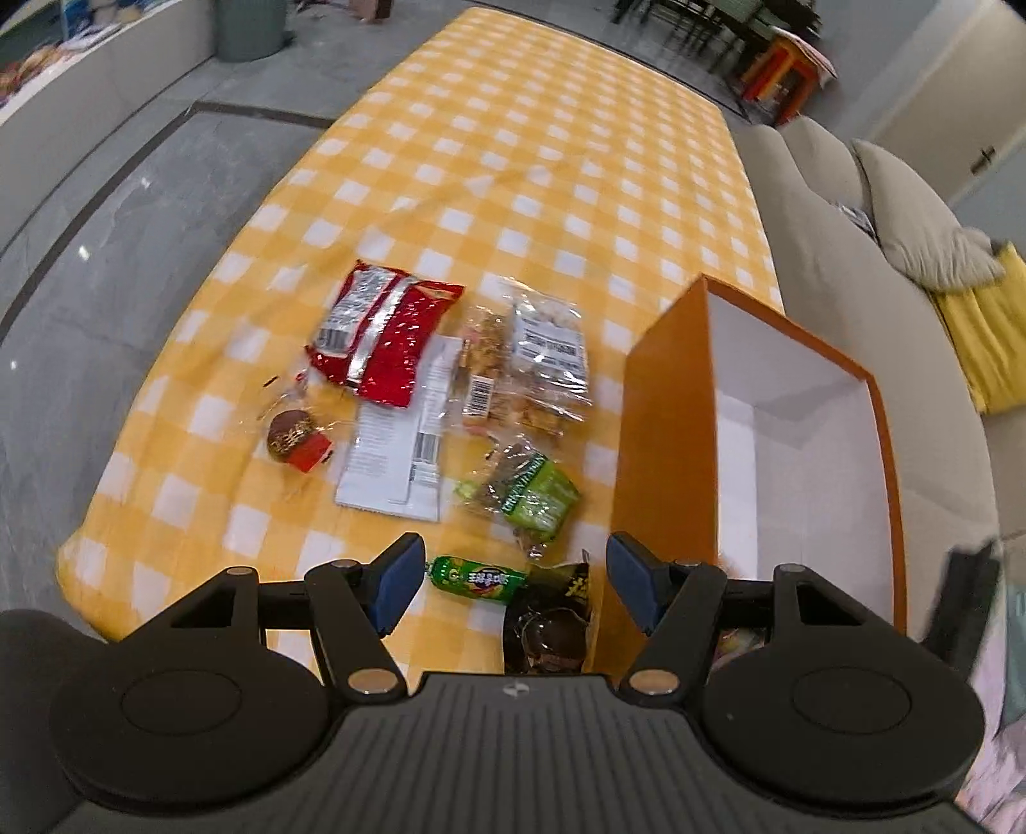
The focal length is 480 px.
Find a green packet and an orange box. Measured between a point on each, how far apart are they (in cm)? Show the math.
Green packet: pixel (521, 485), depth ≈ 29.4 cm
Orange box: pixel (756, 459), depth ≈ 40.4 cm
Offset across the image ≈ 22.1 cm
Depth offset = 40.4 - 29.4 = 11.0 cm
Distance = √(offset across the image² + depth offset²) = √(22.1² + 11.0²) = 24.7 cm
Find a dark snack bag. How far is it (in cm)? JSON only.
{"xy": [546, 612], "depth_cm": 26.5}
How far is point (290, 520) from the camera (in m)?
0.27
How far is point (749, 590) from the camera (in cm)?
8.8
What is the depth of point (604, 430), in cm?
36.5
